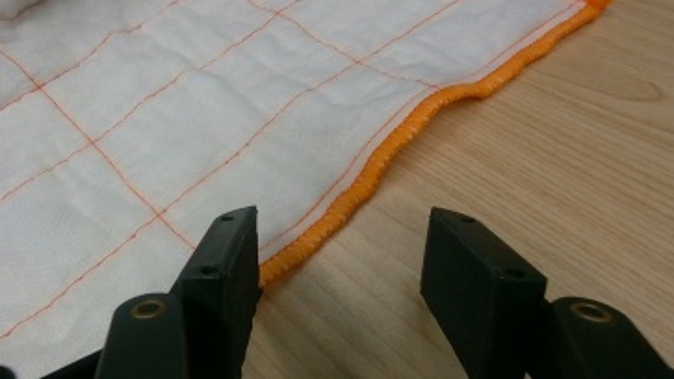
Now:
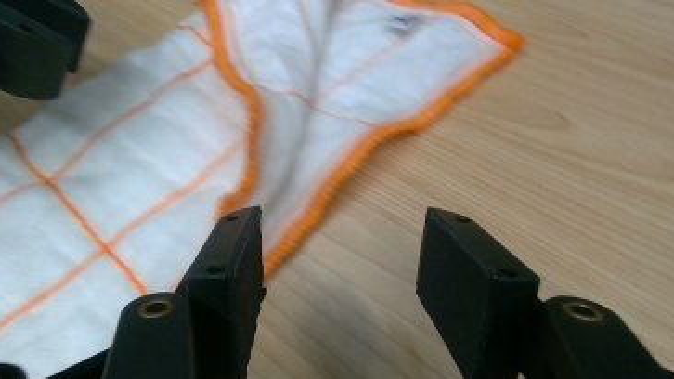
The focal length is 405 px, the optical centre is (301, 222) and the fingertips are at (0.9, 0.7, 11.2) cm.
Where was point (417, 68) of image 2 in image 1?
[484, 26]
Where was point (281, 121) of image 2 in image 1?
[330, 79]
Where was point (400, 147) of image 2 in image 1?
[462, 115]
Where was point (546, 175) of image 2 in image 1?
[633, 153]
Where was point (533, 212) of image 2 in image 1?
[617, 194]
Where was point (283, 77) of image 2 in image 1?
[332, 31]
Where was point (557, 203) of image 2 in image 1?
[647, 185]
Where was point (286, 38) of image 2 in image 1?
out of view
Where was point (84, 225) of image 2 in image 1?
[133, 191]
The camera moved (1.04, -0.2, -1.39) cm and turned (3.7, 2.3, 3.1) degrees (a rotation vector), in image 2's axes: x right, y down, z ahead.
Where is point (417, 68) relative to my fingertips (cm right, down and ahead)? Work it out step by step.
In image 1: (484, 26)
Lens distortion: small
Corrected for the turn = (484, 26) rotated by (-3.7, -2.3, -3.1) degrees = (450, 52)
Shift in x = 450 − 417 = 33 px
Pixels from centre = 450 − 301 = 149 px
Depth = (focal length × move right − pixels from centre × move ahead) / shift = (405 × 1.04 − 149 × (-1.39)) / 33 = (421.2 − (-207.11)) / 33 = 628.31 / 33 = 19.0 cm
Right of the camera = (x − centre x) × depth / focal length = (417 − 301) × 19.0 / 405 = 5.4 cm
Down from the camera = (y − centre y) × depth / focal length = (68 − 222) × 19.0 / 405 = -7.2 cm
Offset = (right, down, depth) − fingertips = (5.4, -7.2, 19.0) − (0.9, 0.7, 11.2) = (4.5, -7.9, 7.8) cm
Is that point where the fingertips would close? no
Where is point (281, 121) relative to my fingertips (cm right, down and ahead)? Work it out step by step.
In image 1: (330, 79)
Lens distortion: small
Corrected for the turn = (330, 79) rotated by (-3.7, -2.3, -3.1) degrees = (306, 107)
Shift in x = 306 − 281 = 25 px
Pixels from centre = 306 − 301 = 5 px
Depth = (focal length × move right − pixels from centre × move ahead) / shift = (405 × 1.04 − 5 × (-1.39)) / 25 = (421.2 − (-6.95)) / 25 = 428.15 / 25 = 17.1 cm
Right of the camera = (x − centre x) × depth / focal length = (281 − 301) × 17.1 / 405 = -0.8 cm
Down from the camera = (y − centre y) × depth / focal length = (121 − 222) × 17.1 / 405 = -4.3 cm
Offset = (right, down, depth) − fingertips = (-0.8, -4.3, 17.1) − (0.9, 0.7, 11.2) = (-1.7, -5.0, 5.9) cm
Is that point where the fingertips would close? no
